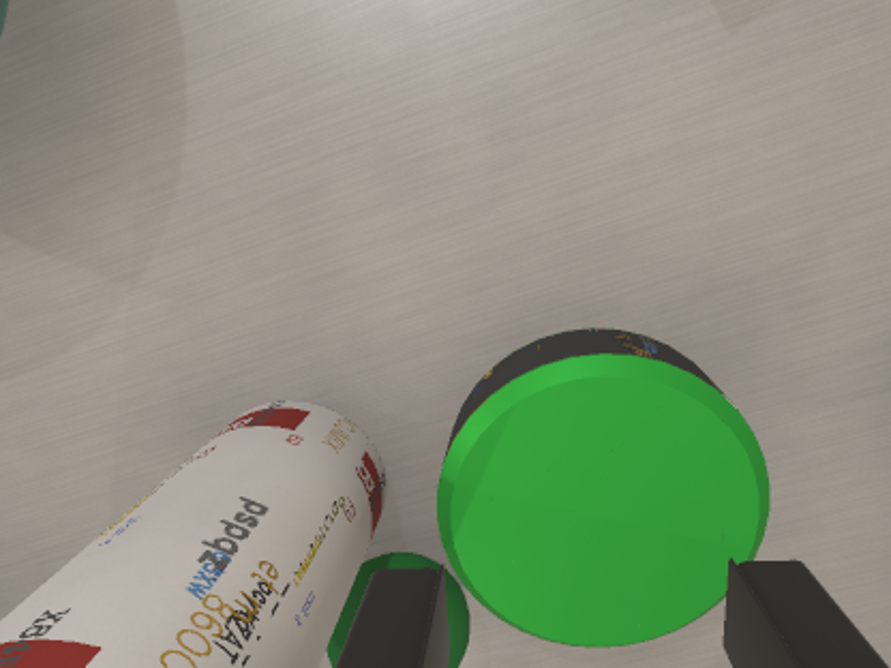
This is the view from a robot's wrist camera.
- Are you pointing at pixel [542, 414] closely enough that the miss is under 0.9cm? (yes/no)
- No.
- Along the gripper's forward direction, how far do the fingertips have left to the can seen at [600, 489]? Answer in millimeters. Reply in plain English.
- In the gripper's forward direction, the gap from the tips to the can seen at [600, 489] measures 49mm.
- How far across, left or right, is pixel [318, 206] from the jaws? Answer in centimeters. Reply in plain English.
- Compared with the fingertips, pixel [318, 206] sits off to the side by 7cm to the left.
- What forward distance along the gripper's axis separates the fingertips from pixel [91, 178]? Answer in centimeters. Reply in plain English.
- Along the tool axis, pixel [91, 178] sits beyond the tool tip by 8cm.
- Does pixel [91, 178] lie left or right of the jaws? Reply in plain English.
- To reach pixel [91, 178], the hand has to go left.
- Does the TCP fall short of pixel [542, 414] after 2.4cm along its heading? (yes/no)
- Yes.
